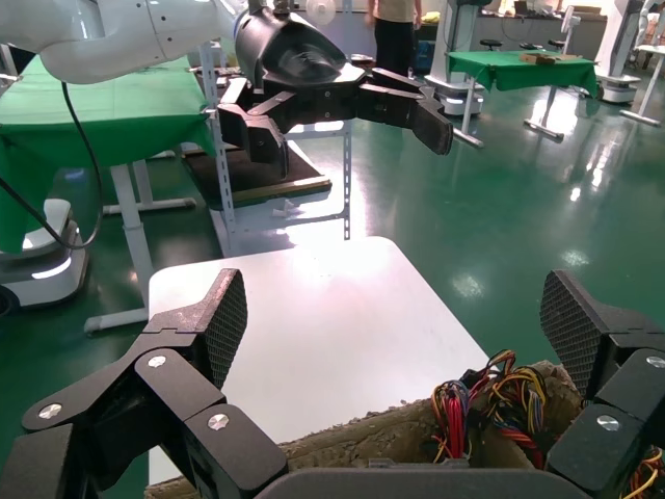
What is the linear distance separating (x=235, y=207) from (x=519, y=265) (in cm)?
132.9

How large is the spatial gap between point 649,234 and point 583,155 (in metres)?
1.14

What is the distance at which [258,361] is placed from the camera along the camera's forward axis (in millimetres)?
810

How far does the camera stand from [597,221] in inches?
96.16

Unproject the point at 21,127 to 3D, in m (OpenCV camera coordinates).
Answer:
(-0.829, -0.326, 1.264)

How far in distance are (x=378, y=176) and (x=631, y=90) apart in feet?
11.01

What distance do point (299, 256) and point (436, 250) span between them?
4.246 ft

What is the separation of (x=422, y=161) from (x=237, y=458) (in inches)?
127.77

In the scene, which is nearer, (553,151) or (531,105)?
(553,151)

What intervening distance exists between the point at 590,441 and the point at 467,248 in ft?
7.41

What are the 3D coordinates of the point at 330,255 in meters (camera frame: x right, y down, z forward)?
(-0.002, 0.014, 1.081)

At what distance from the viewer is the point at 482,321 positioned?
1786mm

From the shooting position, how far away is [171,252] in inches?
88.55

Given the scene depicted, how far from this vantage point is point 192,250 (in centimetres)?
225.6

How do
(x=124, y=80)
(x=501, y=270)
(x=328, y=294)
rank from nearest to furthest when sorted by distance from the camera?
(x=328, y=294) → (x=124, y=80) → (x=501, y=270)

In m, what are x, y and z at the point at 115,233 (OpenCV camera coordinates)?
(-1.113, -0.082, 2.412)

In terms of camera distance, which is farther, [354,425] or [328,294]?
[328,294]

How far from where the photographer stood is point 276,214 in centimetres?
182.9

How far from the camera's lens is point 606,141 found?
351.3 cm

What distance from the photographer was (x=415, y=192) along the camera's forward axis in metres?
2.76

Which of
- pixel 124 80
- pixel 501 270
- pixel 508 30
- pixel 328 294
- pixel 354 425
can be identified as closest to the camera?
pixel 354 425

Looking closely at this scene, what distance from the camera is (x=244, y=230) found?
70.44 inches

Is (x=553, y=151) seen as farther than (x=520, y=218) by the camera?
Yes
